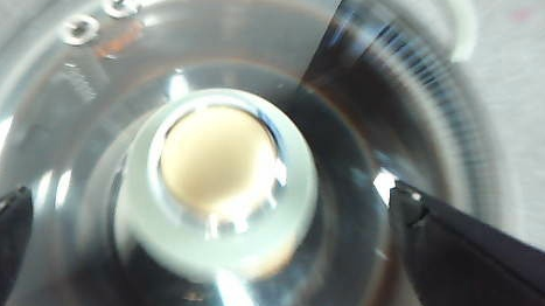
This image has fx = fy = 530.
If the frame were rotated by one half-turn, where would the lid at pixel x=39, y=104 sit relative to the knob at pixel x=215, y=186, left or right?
right
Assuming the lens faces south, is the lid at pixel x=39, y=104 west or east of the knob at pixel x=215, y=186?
east
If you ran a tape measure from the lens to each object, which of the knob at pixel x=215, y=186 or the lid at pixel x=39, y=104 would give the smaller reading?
the knob
